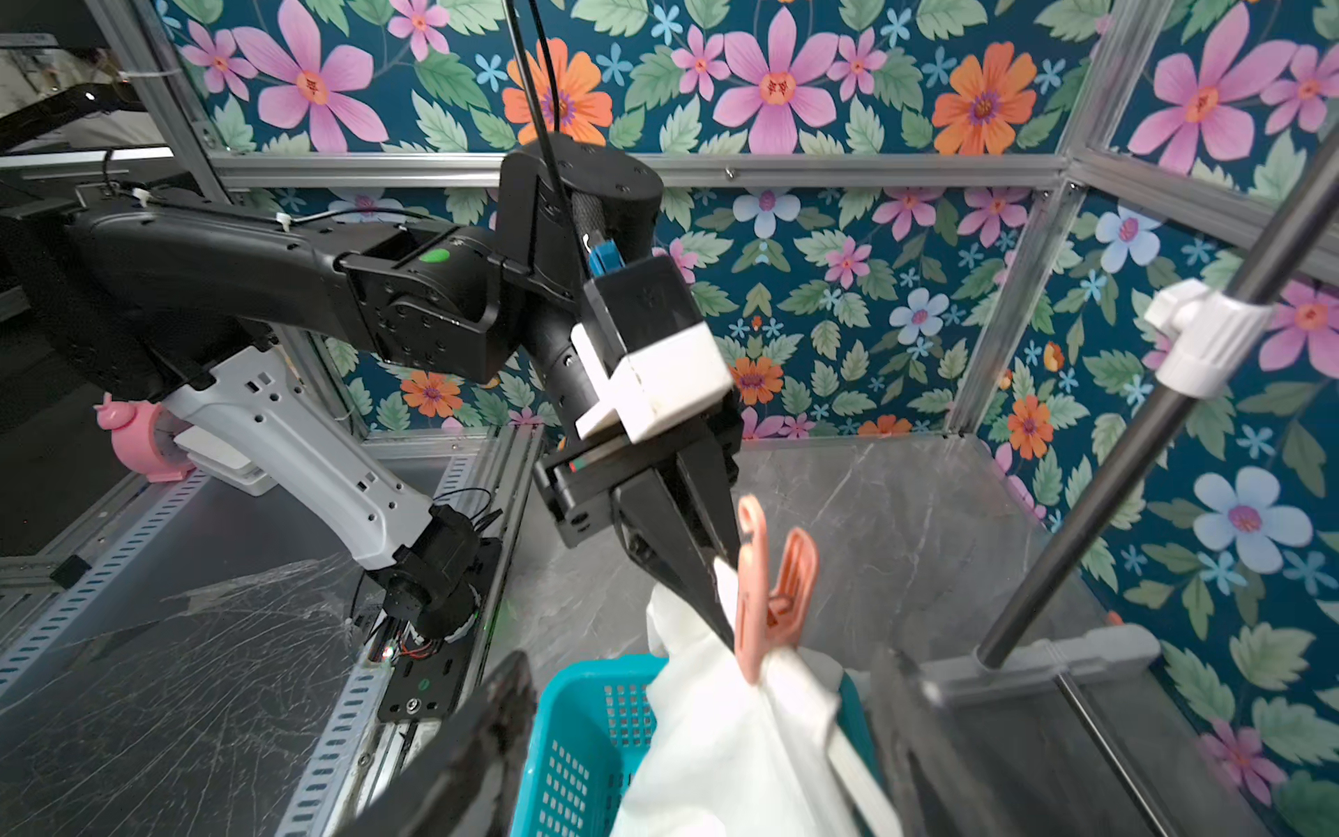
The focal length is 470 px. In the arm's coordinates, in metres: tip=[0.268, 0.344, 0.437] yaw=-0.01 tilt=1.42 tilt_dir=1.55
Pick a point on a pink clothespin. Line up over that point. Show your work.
Pink clothespin: at (769, 617)
Going straight down, the gripper lands: below the picture
Offset right in the picture ≈ 0.029 m
Offset up in the picture ≈ 0.044 m
Picture right, in the arm's axes = (cos(yaw), sin(yaw)) = (cos(-0.01), sin(-0.01)) = (1.000, -0.010)
Picture up, in the arm's axes = (-sin(yaw), cos(yaw)) = (0.010, 1.000)
Move = offset right · picture right + offset up · picture up = 0.029 · (1.000, -0.010) + 0.044 · (0.010, 1.000) = (0.029, 0.044) m
New position = tip + move = (0.268, 0.344) + (0.029, 0.044) = (0.297, 0.388) m
Distance to move = √(0.029² + 0.044²) = 0.053 m
Lined up before the move (within 0.02 m)? 0.053 ≥ 0.02, so no
